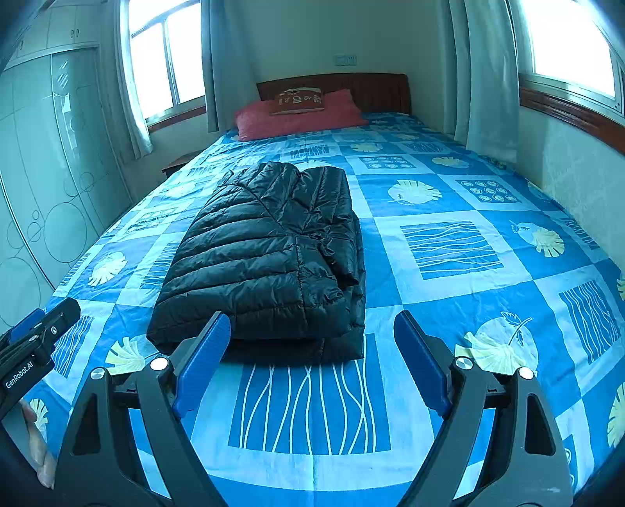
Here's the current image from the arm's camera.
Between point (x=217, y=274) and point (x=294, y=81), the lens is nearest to point (x=217, y=274).
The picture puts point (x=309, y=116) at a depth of 1.30 m.
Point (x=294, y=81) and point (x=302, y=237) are 1.74 m apart.
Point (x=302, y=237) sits 0.28 m from the camera.
